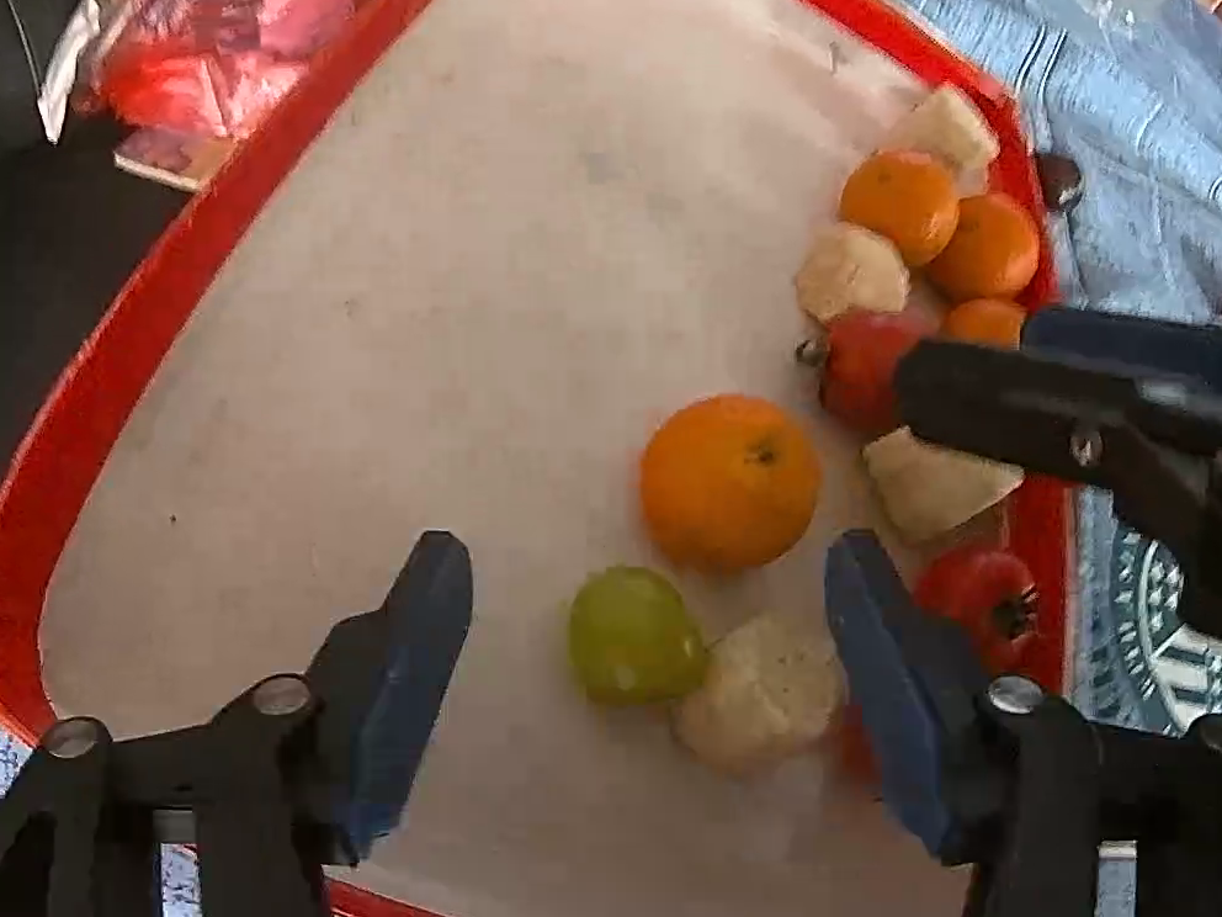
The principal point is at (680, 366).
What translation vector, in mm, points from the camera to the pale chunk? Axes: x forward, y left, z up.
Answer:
(122, -20, -59)
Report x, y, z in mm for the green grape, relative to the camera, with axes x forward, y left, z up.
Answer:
(125, 2, -49)
